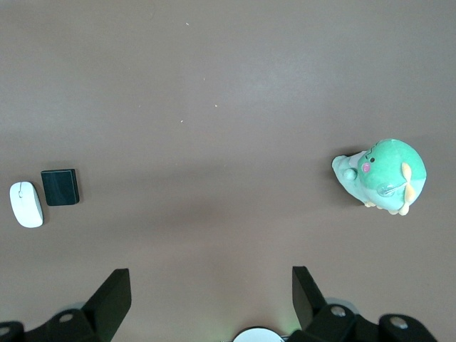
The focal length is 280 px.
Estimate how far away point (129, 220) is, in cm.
65.9
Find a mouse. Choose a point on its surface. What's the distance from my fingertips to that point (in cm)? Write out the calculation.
Where the fingertips would meet: at (211, 272), depth ≈ 16.4 cm
Mouse: at (26, 204), depth ≈ 63.0 cm
Forward = object depth - fingertip depth = 63.0 - 16.4 = 46.6 cm
Right of the fingertips ≈ -45.9 cm
Down from the fingertips ≈ 1.6 cm
Straight-line distance = √(forward² + right² + down²) = √(46.6² + (-45.9)² + 1.6²) = 65.4 cm
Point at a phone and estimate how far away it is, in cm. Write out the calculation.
Location: (60, 187)
Edges: (57, 170), (63, 205)
Size in the image = √((63 - 57)² + (205 - 170)²) = 36 px
Real size ≈ 8.5 cm
Distance = focal length · real size / size in the image = 280 · 8.5 / 36 = 66.1 cm
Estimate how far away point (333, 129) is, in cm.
60.7
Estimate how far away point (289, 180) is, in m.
0.63
